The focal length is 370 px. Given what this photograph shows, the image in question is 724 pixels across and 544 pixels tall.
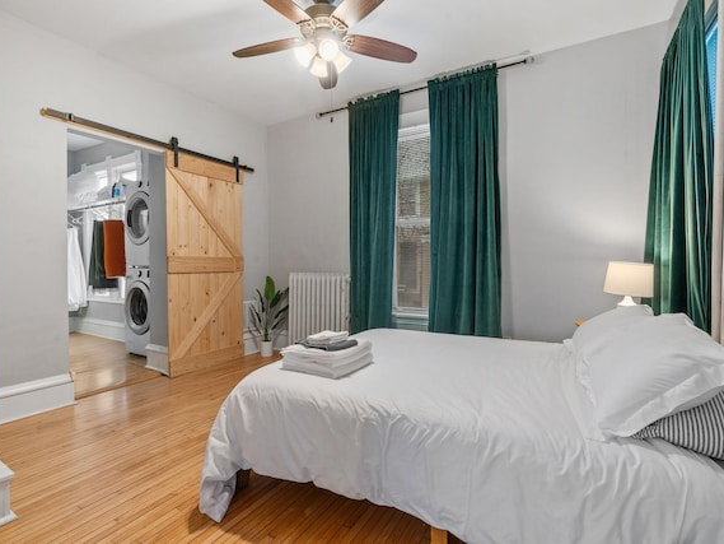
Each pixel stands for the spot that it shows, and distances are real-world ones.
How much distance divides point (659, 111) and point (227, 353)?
4.23 metres

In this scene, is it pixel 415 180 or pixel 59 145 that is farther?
pixel 415 180

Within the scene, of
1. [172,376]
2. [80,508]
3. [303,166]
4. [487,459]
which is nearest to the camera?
[487,459]

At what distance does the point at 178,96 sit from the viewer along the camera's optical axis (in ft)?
11.9

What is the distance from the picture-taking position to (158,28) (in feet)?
8.84

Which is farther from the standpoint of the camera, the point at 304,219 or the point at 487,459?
the point at 304,219

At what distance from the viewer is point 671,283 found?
2127 mm

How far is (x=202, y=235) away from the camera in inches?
150

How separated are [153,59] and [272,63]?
0.98 metres

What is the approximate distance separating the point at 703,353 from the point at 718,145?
1088 mm

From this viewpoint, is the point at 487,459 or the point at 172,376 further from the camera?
the point at 172,376

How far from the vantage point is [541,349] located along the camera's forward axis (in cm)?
210

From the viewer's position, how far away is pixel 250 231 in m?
4.37

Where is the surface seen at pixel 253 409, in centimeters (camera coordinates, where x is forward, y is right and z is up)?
(154, -45, -56)

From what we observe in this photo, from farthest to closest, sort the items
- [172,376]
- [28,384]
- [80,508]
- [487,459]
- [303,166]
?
[303,166] → [172,376] → [28,384] → [80,508] → [487,459]

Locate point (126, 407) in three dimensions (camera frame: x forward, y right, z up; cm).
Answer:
(274, -173, -99)

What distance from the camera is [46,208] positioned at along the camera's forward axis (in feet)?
8.87

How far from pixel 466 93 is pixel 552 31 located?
0.73m

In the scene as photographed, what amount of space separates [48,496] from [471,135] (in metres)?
3.57

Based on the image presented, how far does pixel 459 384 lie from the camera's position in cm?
149

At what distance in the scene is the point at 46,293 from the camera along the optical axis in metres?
2.72

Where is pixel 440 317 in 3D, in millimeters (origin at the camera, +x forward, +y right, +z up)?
(3303, 692, -403)

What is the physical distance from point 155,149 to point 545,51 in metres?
3.45
